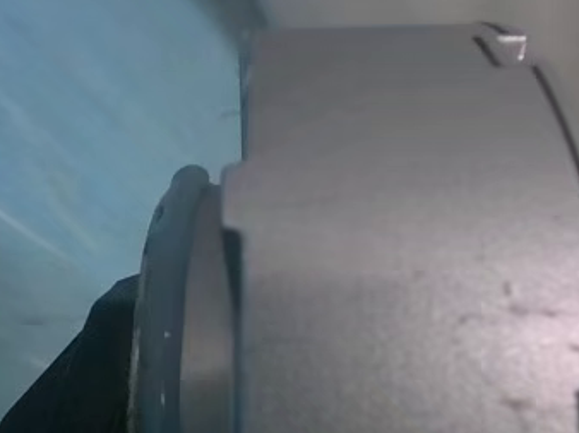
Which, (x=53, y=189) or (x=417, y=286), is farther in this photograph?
(x=53, y=189)

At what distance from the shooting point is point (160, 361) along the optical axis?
0.06 metres

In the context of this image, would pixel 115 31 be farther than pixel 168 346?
Yes

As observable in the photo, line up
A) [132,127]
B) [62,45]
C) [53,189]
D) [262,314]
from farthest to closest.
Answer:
[132,127] > [62,45] > [53,189] > [262,314]

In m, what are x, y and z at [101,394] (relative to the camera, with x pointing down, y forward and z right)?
(0.018, 0.067, -0.019)

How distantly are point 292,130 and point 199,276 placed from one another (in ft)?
0.06

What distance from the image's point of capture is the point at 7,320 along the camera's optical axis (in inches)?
5.90

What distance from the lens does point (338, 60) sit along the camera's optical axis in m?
0.07

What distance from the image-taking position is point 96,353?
0.07 metres

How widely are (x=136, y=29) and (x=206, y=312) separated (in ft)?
0.91

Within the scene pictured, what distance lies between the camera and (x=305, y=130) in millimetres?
67

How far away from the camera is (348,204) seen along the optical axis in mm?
63

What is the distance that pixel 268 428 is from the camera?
0.06 m

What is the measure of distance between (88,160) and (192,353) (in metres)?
0.17

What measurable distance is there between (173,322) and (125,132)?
0.20 meters

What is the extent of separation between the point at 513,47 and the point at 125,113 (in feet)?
0.69

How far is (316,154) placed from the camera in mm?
66

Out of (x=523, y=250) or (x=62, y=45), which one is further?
(x=62, y=45)

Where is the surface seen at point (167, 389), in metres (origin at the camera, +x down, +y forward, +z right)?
(0.016, 0.060, -0.011)

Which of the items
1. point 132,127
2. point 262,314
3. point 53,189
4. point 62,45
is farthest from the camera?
point 132,127

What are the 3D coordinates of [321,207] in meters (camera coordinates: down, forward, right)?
(-0.001, 0.063, 0.003)

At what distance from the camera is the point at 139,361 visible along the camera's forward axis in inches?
2.45
